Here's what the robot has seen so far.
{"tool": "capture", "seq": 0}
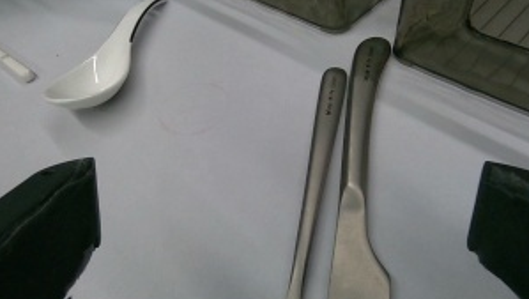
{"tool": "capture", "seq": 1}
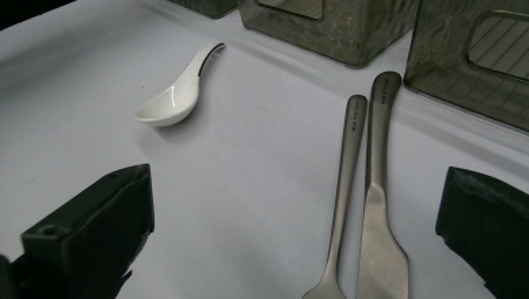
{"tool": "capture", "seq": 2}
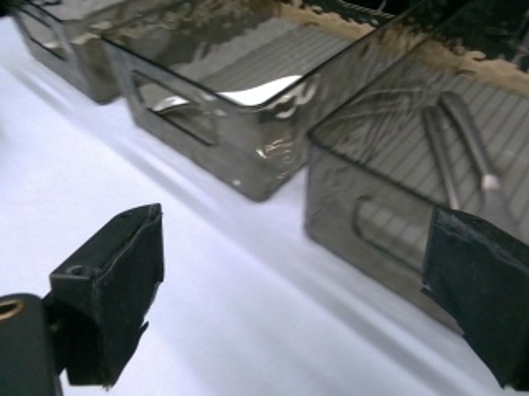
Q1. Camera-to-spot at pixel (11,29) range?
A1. The camera sees the spot at pixel (11,29) at a depth of 0.447m.

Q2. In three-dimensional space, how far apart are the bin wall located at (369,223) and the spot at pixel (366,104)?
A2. The 3D distance between the bin wall located at (369,223) and the spot at pixel (366,104) comes to 0.081m.

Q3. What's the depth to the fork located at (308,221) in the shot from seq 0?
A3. From where the picture was taken, the fork located at (308,221) in the shot from seq 0 is about 0.158m away.

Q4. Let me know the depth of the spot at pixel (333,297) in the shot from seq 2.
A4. From where the picture was taken, the spot at pixel (333,297) in the shot from seq 2 is about 0.197m away.

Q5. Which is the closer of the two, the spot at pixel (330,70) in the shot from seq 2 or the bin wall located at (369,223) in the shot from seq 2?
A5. Of the spot at pixel (330,70) in the shot from seq 2 and the bin wall located at (369,223) in the shot from seq 2, the one in front from the camera's view is the bin wall located at (369,223) in the shot from seq 2.

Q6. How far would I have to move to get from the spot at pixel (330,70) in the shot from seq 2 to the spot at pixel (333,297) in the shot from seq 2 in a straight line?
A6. The Euclidean distance from the spot at pixel (330,70) in the shot from seq 2 to the spot at pixel (333,297) in the shot from seq 2 measures 0.134m.

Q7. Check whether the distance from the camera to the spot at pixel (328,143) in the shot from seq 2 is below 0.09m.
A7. No

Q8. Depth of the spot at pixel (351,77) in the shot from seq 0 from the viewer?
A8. The camera sees the spot at pixel (351,77) in the shot from seq 0 at a depth of 0.208m.

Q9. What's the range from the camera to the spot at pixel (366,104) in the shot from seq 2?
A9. Looking through the camera, the spot at pixel (366,104) in the shot from seq 2 is about 0.216m away.

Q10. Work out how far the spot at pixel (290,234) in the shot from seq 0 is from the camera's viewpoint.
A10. The distance from the camera to the spot at pixel (290,234) in the shot from seq 0 is 0.158m.

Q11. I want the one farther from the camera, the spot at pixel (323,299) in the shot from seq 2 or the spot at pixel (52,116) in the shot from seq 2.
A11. Comparing the spot at pixel (323,299) in the shot from seq 2 with the spot at pixel (52,116) in the shot from seq 2, the object at greater depth is the spot at pixel (52,116) in the shot from seq 2.

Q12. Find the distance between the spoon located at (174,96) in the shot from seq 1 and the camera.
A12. The spoon located at (174,96) in the shot from seq 1 sits 0.248m from the camera.

